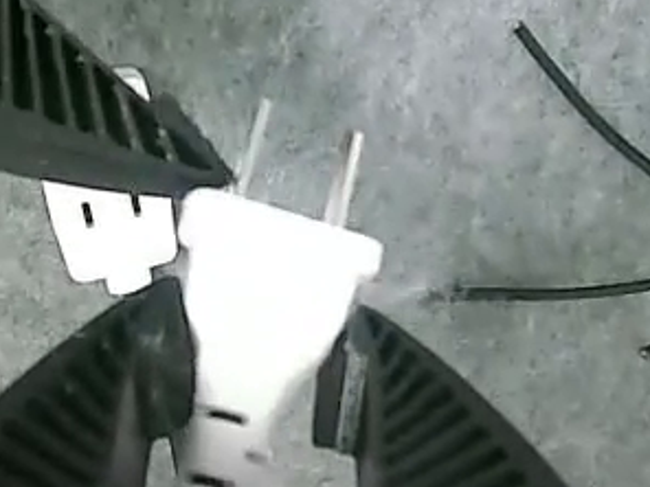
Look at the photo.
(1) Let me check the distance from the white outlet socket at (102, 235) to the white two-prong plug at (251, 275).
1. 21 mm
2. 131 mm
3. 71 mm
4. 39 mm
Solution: 2. 131 mm
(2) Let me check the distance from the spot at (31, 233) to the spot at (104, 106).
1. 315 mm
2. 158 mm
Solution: 2. 158 mm
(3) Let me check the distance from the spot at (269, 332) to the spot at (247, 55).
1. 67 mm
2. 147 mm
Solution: 2. 147 mm
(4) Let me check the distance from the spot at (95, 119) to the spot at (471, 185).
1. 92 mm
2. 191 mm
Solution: 2. 191 mm
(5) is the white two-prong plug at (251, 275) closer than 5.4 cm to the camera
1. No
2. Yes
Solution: 1. No
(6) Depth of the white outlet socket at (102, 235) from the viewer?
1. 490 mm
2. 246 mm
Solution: 2. 246 mm
